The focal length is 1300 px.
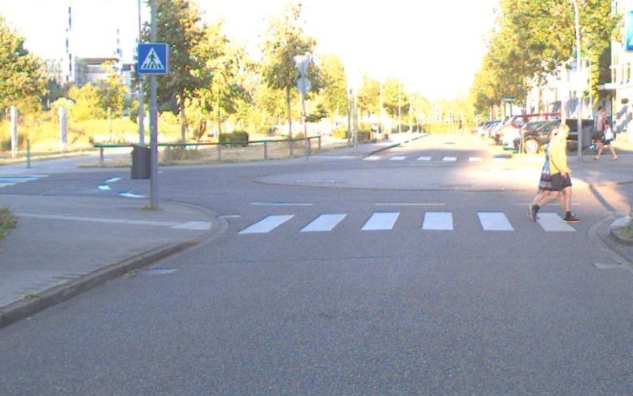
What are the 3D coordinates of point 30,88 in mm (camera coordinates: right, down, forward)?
(-13861, -5159, 65704)

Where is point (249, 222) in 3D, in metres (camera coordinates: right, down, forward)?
(-1.22, 0.42, 24.27)

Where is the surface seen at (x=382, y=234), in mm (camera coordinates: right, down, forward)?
(1022, 543, 20085)

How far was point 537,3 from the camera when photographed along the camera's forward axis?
51.5 metres

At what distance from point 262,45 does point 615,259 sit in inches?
1695

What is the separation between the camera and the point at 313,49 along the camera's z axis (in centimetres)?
5806

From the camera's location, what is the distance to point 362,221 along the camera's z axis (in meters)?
23.1

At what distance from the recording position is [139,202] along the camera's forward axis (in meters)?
29.5

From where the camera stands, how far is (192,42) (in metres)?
49.0

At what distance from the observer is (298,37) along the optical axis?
57.8 meters

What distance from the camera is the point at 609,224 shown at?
21.5 m

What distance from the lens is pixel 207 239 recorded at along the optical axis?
20.4 m

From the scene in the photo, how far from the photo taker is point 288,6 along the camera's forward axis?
192ft

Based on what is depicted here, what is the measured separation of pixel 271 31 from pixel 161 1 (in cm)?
934
